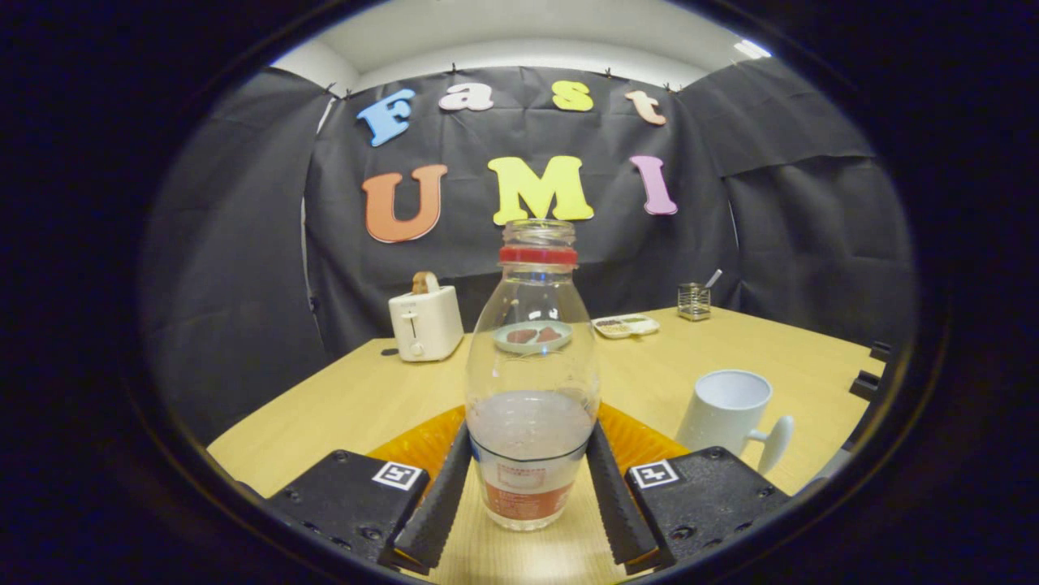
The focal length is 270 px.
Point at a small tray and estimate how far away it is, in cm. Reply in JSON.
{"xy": [622, 326], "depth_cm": 63.1}
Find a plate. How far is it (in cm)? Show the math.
Location: (521, 348)
Edge pixels: (494, 342), (571, 332)
Apparent size = sqrt((571 - 494)^2 + (342 - 332)^2) = 78 px
Real size: about 2.9 cm
Depth = focal length * real size / apparent size = 270 * 2.9 / 78 = 10.0 cm
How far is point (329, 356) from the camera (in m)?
0.79
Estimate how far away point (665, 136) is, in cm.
85.5
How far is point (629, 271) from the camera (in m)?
0.87
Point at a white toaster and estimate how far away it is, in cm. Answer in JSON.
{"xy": [424, 314], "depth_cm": 52.8}
